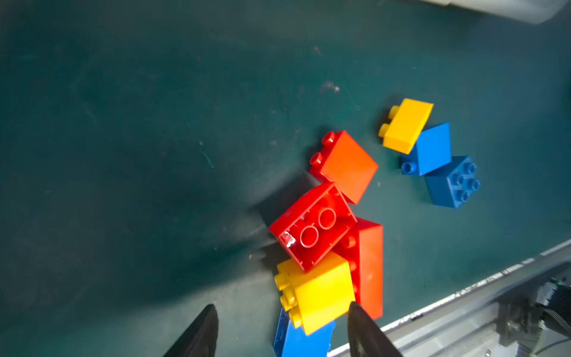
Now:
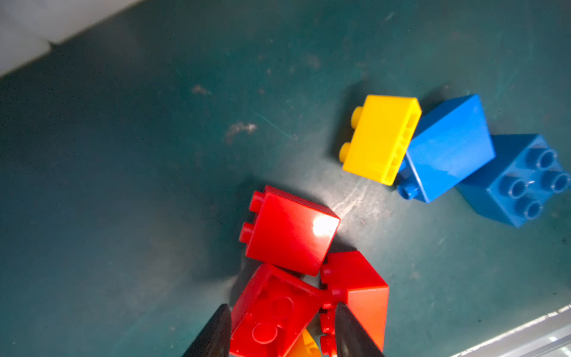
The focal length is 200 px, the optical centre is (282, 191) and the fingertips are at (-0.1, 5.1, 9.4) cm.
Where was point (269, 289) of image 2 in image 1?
[325, 199]
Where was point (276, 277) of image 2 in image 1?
[336, 190]
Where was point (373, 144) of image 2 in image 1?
[404, 126]
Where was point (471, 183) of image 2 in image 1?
[437, 175]
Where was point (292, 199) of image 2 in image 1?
[357, 144]
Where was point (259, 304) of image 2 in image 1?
[314, 210]
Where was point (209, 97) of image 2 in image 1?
[320, 56]
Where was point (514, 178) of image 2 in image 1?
[459, 174]
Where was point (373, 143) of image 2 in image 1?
[405, 126]
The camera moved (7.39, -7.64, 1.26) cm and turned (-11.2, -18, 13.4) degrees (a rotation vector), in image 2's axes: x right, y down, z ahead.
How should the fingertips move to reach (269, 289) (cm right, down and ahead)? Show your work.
In image 1: (325, 199)
Lens distortion: small
Without the rotation = (325, 199) rotated by (11.2, 18, -13.4) degrees = (395, 138)
Shift in y = 138 - 289 = -151 px
Pixels from centre = 138 - 191 = -53 px
Depth = (focal length · move down - pixels from centre · move ahead) / shift = (200 · (-7.64) - (-53) · 1.26) / (-151) = (-1528 - (-66.78)) / (-151) = -1461.22 / (-151) = 9.7 cm
Right of the camera ≈ -0.6 cm
Down from the camera ≈ 4.4 cm
From the fingertips = (right, down, depth) - fingertips = (-0.6, 4.4, 9.7) - (-0.1, 5.1, 9.4) = (-0.5, -0.7, 0.3) cm
Between the fingers? maybe
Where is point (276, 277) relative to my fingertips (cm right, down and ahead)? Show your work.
In image 1: (336, 190)
Lens distortion: small
Without the rotation = (336, 190) rotated by (11.2, 18, -13.4) degrees = (408, 124)
Shift in y = 124 - 277 = -153 px
Pixels from centre = 124 - 191 = -67 px
Depth = (focal length · move down - pixels from centre · move ahead) / shift = (200 · (-7.64) - (-67) · 1.26) / (-153) = (-1528 - (-84.42)) / (-153) = -1443.58 / (-153) = 9.4 cm
Right of the camera ≈ -0.2 cm
Down from the camera ≈ 3.8 cm
From the fingertips = (right, down, depth) - fingertips = (-0.2, 3.8, 9.4) - (-0.1, 5.1, 9.4) = (-0.1, -1.3, 0.0) cm
Between the fingers? maybe
